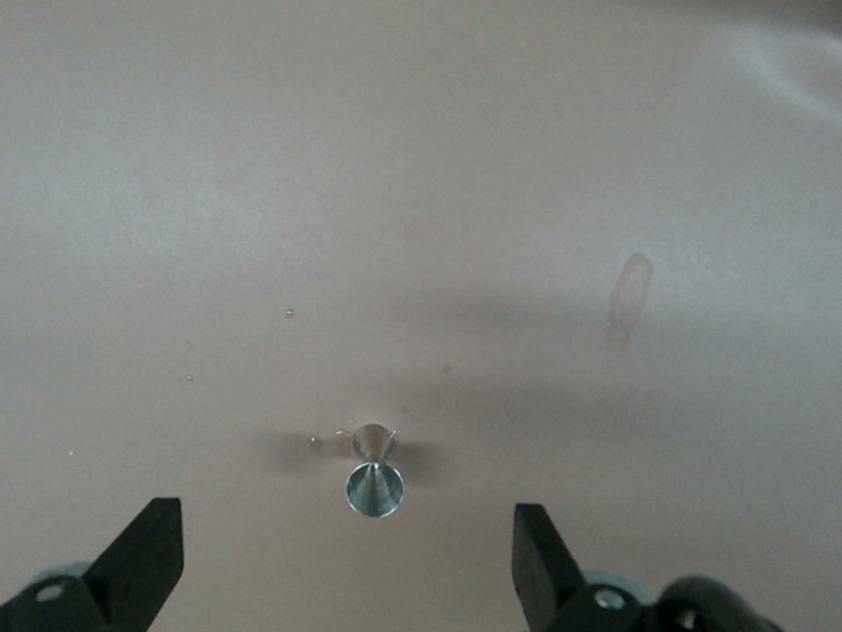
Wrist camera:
> How far must I translate sideways so my jaws align with the tiny hourglass-shaped metal measure?
0.002 metres to the right
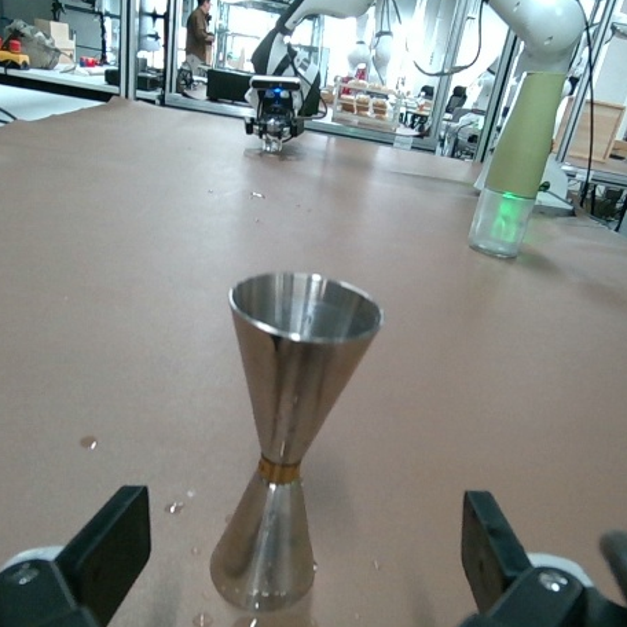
> How far must I translate sideways so my jaws align with the tiny hourglass-shaped metal measure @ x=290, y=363?
0.003 metres to the left
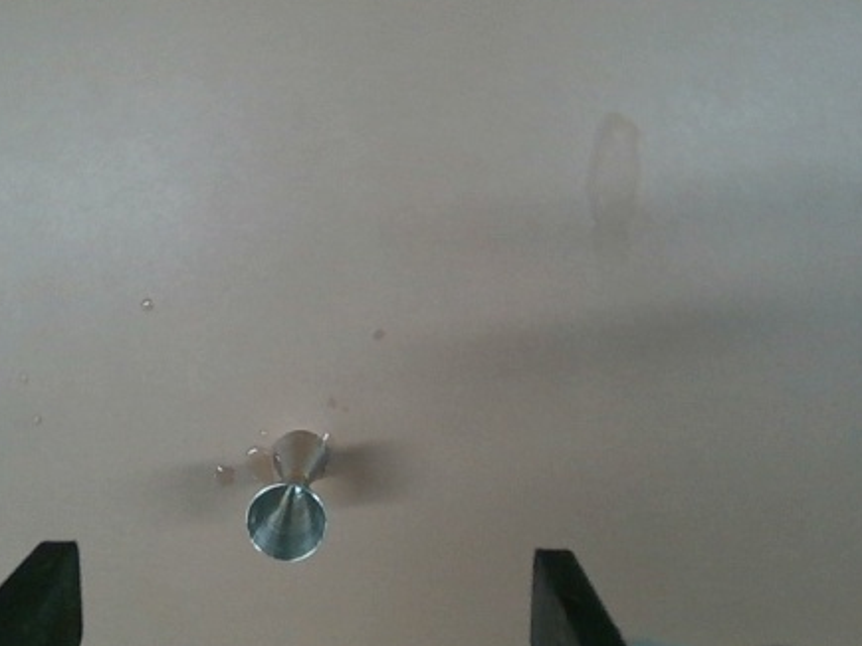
> How far must I translate sideways so my jaws align with the tiny hourglass-shaped metal measure?
A) 0.033 metres to the left
B) 0.033 metres to the right
A
